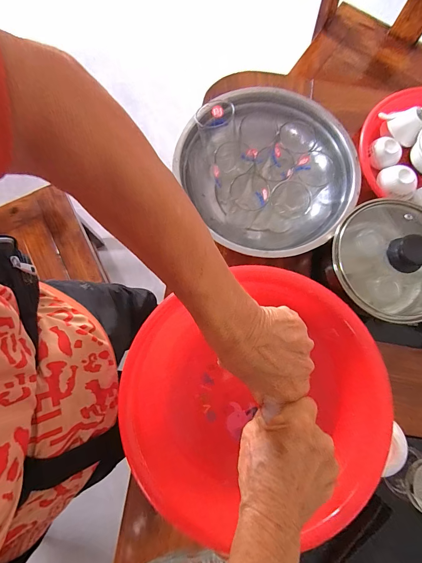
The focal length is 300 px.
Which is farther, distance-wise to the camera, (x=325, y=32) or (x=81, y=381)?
(x=325, y=32)

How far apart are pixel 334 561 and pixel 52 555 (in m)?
1.075

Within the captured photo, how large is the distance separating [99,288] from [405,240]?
0.490 m

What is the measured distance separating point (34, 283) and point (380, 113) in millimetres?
591

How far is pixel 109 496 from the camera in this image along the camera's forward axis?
42.13 inches

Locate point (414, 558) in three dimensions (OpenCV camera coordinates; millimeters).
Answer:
(264, 360, 394)

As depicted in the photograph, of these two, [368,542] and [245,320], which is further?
[368,542]

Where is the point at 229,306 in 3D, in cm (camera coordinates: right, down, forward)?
(1.4, 1.9, 23.2)

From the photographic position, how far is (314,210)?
46.7cm

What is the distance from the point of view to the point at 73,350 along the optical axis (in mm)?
338

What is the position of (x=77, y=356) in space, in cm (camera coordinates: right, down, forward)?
(-15.0, 8.4, 33.9)

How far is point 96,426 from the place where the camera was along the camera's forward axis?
0.344 meters

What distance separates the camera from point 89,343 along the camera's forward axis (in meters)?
0.359

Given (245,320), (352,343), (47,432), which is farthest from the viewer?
(352,343)

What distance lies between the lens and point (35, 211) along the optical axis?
82.8 cm

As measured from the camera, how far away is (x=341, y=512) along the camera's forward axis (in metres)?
0.325

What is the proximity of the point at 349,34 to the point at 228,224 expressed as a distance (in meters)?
1.017

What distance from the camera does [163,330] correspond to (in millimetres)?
377

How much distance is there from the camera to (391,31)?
989mm

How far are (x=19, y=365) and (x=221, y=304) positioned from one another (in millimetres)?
178

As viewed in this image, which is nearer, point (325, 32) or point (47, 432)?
point (47, 432)

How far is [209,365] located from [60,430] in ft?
0.652

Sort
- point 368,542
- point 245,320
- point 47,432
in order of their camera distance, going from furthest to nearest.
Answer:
1. point 368,542
2. point 47,432
3. point 245,320
